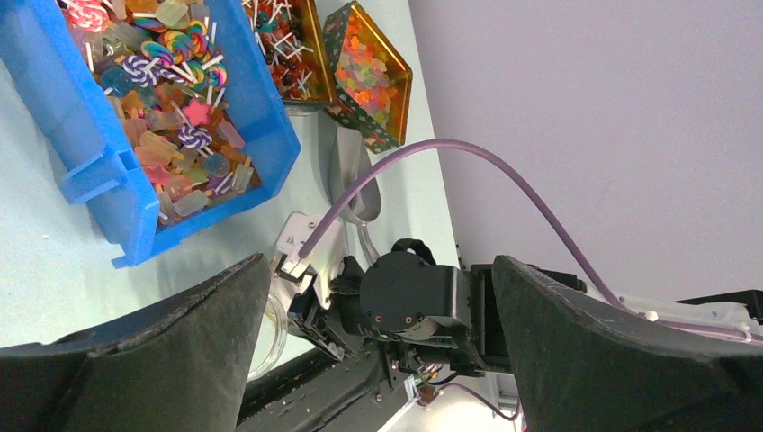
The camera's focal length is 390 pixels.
the scoop at (351, 161) L/R of the jaws: left
forward gripper travel left to the blue bin at (104, 182) (inches): 3.8
remaining gripper advance to the scoop at (351, 161) (inches): 13.3
the blue bin at (104, 182) side-to-side offset relative to the gripper (inches; use signs: + is right): -7.1
